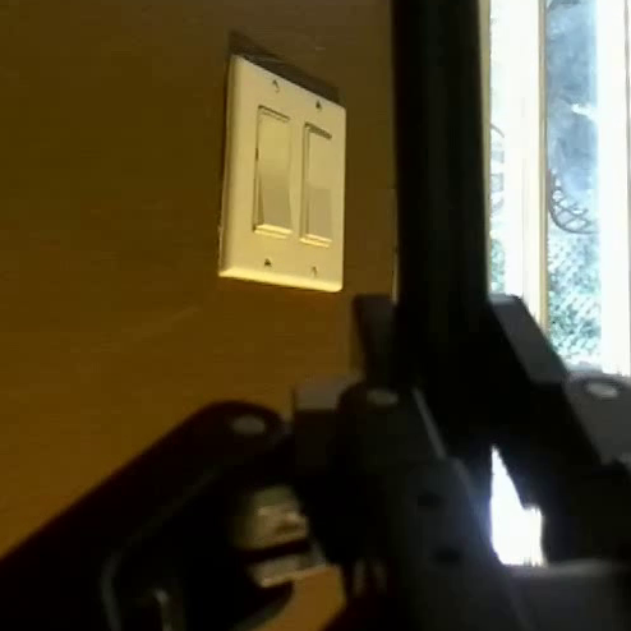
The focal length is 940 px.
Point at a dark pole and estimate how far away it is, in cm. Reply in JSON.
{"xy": [443, 308], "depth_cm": 15.0}
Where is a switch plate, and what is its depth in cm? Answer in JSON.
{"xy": [284, 142], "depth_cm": 52.5}
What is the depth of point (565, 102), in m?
1.254
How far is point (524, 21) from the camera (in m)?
0.963
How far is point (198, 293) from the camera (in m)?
0.462
